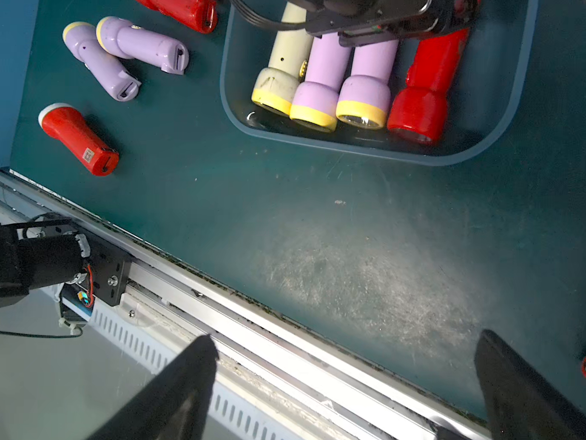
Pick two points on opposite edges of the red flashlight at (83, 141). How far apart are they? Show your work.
Actual size ~ 12.3 cm
Edges: (45, 107), (114, 168)
Apparent size = sqrt((114 - 45)**2 + (168 - 107)**2) = 92 px
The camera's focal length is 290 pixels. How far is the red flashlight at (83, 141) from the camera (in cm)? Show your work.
Distance from the camera = focal length * actual size / apparent size = 290 * 12.3 / 92 = 38.8 cm
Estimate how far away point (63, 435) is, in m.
0.43
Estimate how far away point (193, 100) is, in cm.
36.2
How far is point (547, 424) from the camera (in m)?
0.06
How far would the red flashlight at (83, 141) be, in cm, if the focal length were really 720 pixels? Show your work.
Distance from the camera = focal length * actual size / apparent size = 720 * 12.3 / 92 = 96.3 cm
